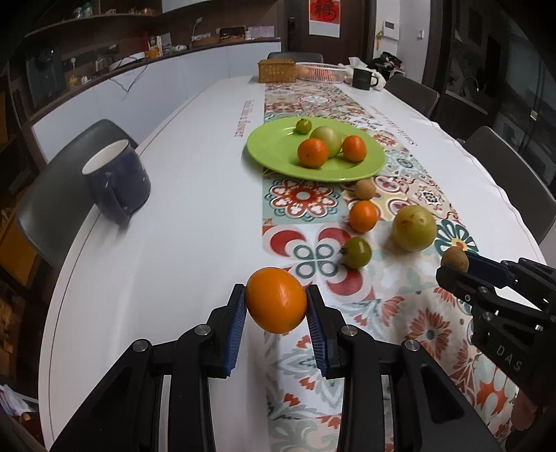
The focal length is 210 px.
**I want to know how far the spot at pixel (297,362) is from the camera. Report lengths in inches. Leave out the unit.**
5.5

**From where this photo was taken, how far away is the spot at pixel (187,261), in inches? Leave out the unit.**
7.8

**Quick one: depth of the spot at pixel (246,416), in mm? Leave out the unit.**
113

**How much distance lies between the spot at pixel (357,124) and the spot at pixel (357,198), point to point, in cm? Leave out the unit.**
27.6

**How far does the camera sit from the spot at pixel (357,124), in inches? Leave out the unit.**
16.3

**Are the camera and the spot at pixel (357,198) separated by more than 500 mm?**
no

